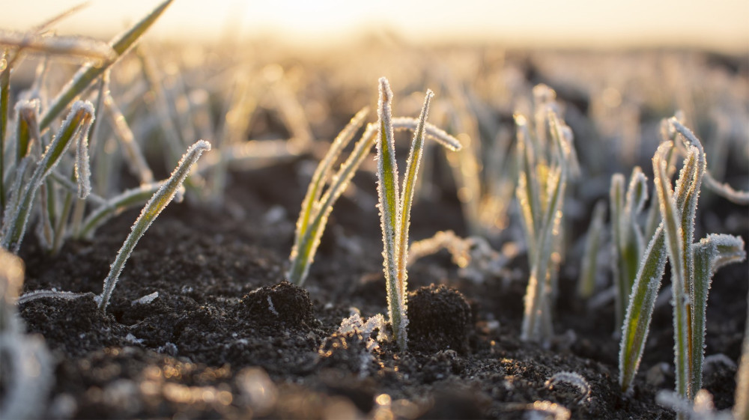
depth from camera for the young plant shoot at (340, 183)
It's 27.3 centimeters away.
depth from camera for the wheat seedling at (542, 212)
It's 29.1 centimeters away.
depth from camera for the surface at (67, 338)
It's 21.8 centimeters away.
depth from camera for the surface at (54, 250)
It's 28.3 centimeters away.
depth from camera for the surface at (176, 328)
It's 23.6 centimeters away.
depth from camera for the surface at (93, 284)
It's 27.0 centimeters away.
